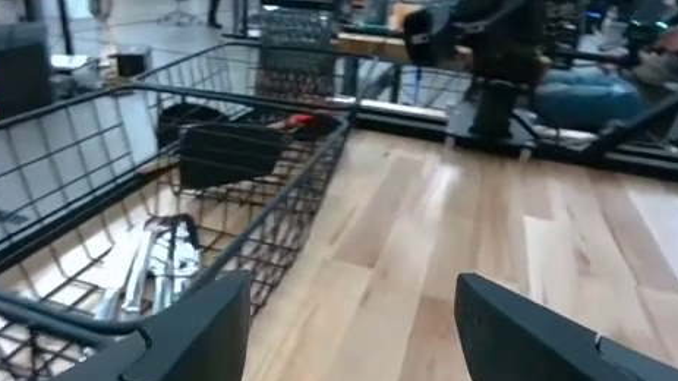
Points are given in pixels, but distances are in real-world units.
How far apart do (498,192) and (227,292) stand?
20.89 inches

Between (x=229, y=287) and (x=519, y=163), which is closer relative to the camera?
(x=229, y=287)

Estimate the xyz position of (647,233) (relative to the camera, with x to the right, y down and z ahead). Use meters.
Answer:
(0.323, 0.046, 0.510)

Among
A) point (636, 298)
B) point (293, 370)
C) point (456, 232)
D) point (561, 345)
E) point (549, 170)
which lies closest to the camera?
point (561, 345)

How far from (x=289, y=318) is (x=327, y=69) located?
1.458 feet

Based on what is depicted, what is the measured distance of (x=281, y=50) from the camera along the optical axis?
2.254 feet

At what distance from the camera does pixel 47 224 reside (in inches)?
15.76

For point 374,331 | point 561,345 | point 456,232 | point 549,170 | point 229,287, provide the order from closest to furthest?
point 561,345 < point 229,287 < point 374,331 < point 456,232 < point 549,170

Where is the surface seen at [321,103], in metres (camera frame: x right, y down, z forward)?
(-0.028, -0.128, 0.713)

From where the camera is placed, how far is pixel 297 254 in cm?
42.4

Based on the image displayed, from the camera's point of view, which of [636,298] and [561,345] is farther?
[636,298]

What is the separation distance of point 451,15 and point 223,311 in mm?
515

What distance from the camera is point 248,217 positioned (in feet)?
1.567

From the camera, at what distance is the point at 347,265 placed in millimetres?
413

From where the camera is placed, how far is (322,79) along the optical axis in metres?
0.704

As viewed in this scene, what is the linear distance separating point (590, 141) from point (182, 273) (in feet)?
2.001

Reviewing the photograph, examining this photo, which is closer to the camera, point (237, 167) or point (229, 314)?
point (229, 314)

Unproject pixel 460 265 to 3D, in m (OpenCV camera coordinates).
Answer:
(0.108, 0.068, 0.428)

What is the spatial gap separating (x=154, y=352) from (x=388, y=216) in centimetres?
44.4

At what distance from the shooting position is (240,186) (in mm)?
541

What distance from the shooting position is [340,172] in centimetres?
59.9

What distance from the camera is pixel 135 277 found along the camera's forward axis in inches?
14.14
